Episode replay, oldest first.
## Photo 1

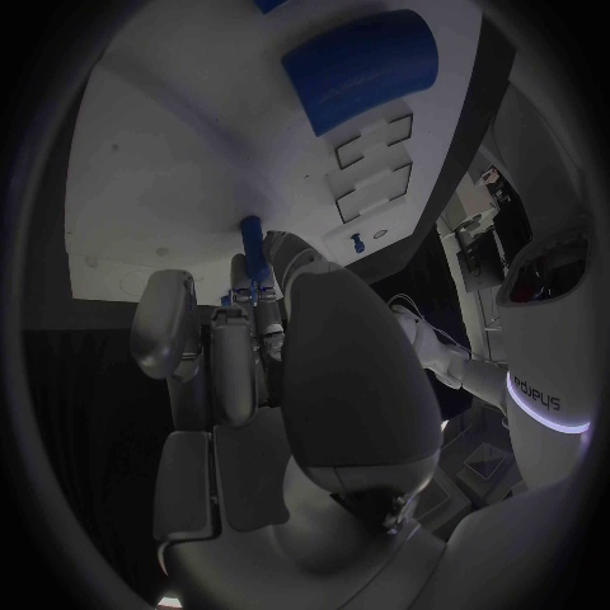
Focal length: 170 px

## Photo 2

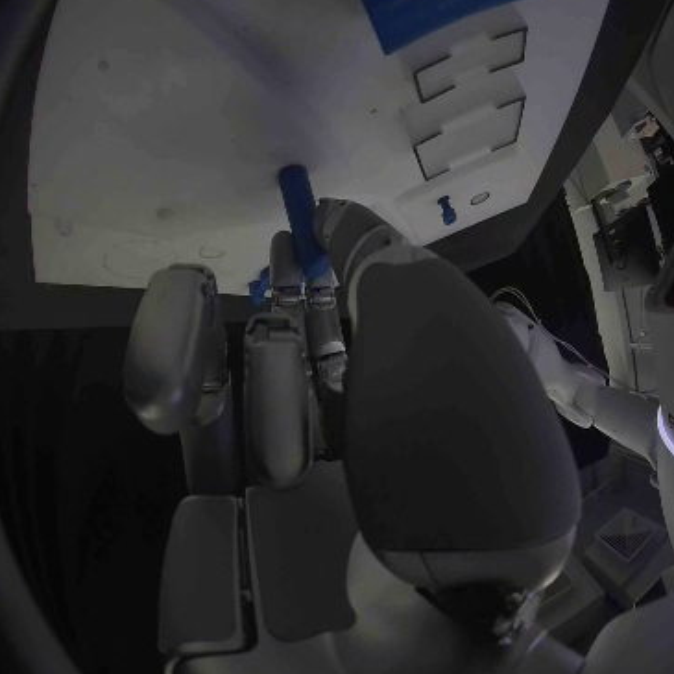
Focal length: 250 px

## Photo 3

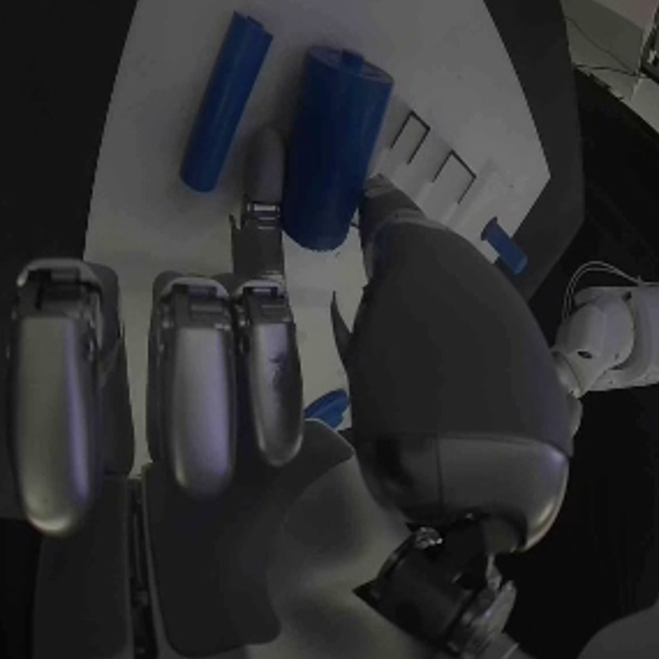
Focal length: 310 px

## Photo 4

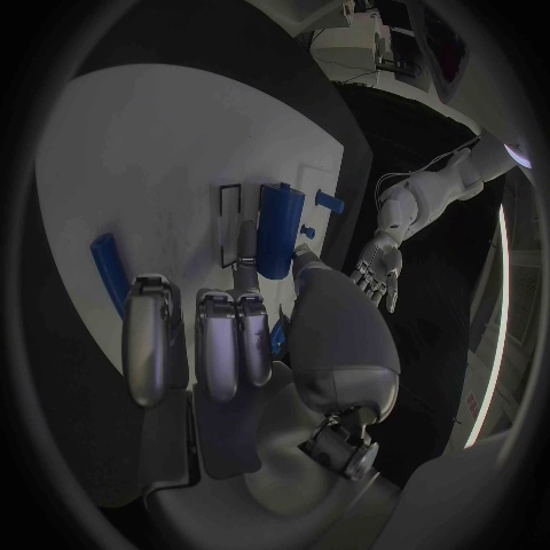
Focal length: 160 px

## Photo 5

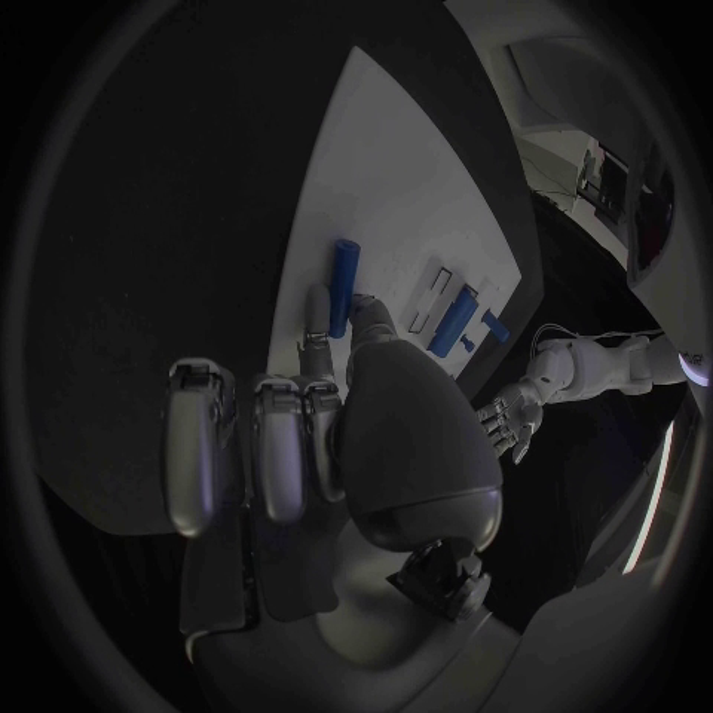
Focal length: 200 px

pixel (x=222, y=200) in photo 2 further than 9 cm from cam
Yes
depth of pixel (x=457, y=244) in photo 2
37.3 cm
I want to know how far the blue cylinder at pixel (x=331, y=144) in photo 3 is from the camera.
9.7 cm
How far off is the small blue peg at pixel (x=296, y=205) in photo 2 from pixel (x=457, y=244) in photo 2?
34.6 cm
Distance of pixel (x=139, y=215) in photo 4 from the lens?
7.1 cm
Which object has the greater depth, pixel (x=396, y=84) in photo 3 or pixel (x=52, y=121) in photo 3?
Pixel (x=396, y=84) in photo 3
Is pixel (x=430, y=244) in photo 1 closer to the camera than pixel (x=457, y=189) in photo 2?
No
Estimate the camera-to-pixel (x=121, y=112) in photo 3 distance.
7.7 cm
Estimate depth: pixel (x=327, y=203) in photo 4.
21.1 cm
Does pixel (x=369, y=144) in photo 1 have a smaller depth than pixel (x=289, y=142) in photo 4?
Yes
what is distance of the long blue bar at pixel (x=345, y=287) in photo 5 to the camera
11.4 cm
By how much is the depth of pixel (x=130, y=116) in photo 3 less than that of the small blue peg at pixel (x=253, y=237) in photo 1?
3.7 cm
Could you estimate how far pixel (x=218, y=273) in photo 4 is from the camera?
14.2 cm
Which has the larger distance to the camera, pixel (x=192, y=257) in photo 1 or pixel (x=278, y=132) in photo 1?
Pixel (x=192, y=257) in photo 1
